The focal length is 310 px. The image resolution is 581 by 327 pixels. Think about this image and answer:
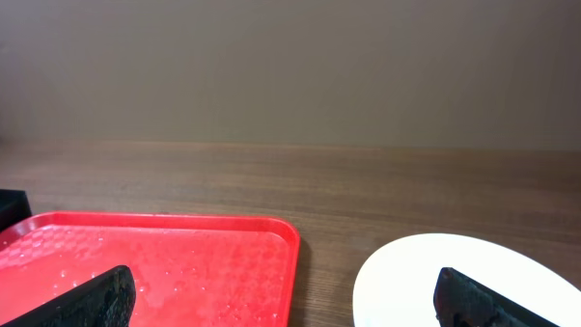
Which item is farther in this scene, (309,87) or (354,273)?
(309,87)

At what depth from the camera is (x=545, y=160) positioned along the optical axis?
1.646 ft

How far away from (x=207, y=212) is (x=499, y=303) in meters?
0.407

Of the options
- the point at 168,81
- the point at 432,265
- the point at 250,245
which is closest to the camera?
the point at 432,265

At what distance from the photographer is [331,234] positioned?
38.1 cm

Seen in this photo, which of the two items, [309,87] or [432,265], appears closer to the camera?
[432,265]

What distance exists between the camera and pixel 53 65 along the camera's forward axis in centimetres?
69.5

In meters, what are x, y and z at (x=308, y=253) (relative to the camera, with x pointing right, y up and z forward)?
(0.020, -0.102, 0.355)

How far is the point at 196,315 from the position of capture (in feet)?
0.944

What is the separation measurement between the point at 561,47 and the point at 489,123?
0.456 feet

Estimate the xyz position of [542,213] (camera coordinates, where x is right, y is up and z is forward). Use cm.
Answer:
(31.1, -6.2, 38.8)

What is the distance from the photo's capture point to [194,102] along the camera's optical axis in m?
0.653

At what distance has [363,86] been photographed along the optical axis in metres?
0.560

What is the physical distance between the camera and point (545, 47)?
474mm

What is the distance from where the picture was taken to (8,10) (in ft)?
2.157

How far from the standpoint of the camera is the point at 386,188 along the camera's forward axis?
46.5 centimetres

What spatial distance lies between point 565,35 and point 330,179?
1.313 ft

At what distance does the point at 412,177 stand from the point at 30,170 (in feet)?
2.372

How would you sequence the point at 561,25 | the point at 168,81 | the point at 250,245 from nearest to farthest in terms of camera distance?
the point at 250,245, the point at 561,25, the point at 168,81

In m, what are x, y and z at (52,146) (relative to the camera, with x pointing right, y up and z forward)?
(-0.569, 0.042, 0.732)

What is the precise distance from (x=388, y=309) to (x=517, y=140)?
1.431 ft

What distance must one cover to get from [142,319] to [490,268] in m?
0.330
